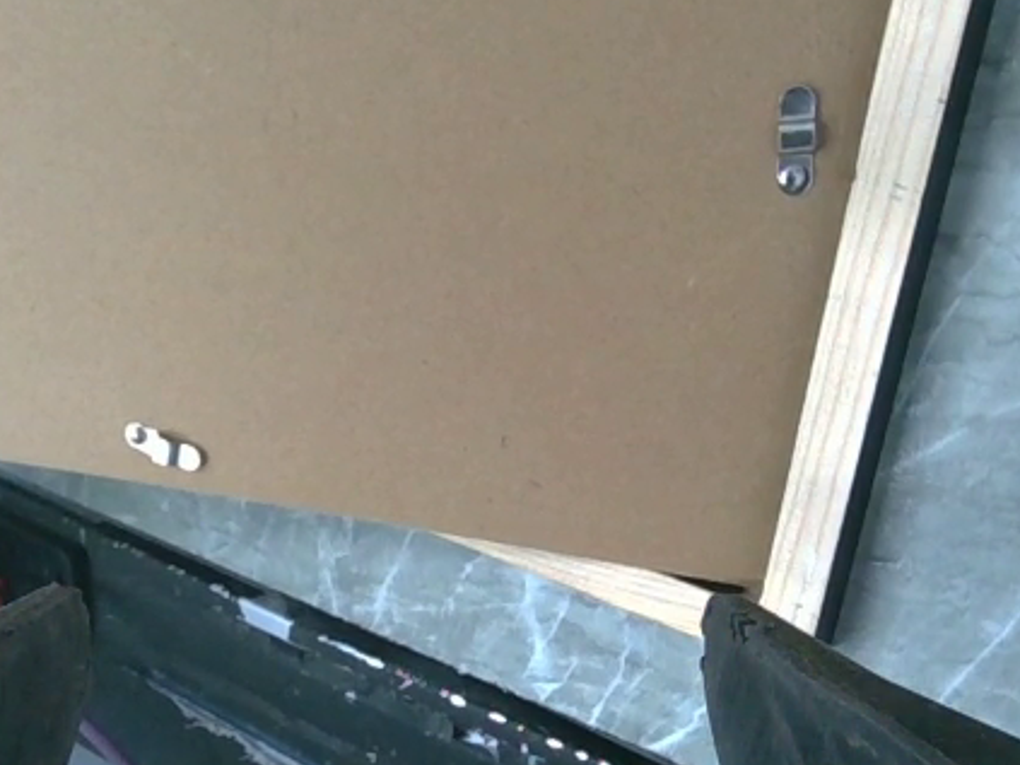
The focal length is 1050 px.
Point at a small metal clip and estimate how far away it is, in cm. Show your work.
Position in the image: (799, 133)
Endpoints: (799, 88), (799, 194)
Size in the image = 194 − 88 = 106 px
True size ≈ 2.3 cm
Distance = focal length × true size ÷ size in the image = 1050 × 2.3 ÷ 106 = 22.8 cm
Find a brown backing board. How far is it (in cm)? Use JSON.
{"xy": [288, 182], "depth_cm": 26.7}
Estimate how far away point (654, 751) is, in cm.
31.8
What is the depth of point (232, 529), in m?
0.416
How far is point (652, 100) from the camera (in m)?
0.242
